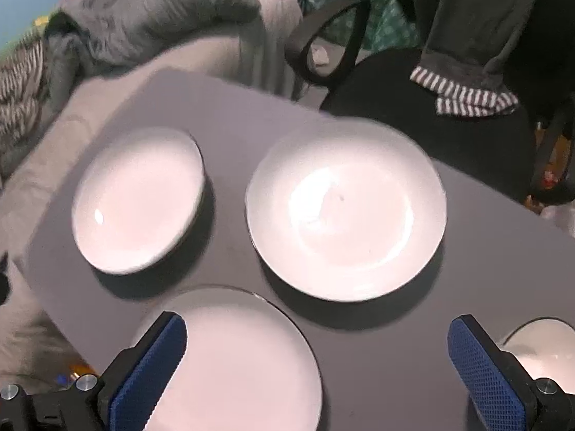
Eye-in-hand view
Prompt: When you look at this picture and think about how far things are from the camera, which would you say is nearer, the plate at x=347, y=201 or the black-and-white striped cloth at x=458, y=98?
Response: plate

Prompt: Planning a pinch grasp: is the plate at x=347, y=201 narrower than the 11 cm finger gap?
Response: nope

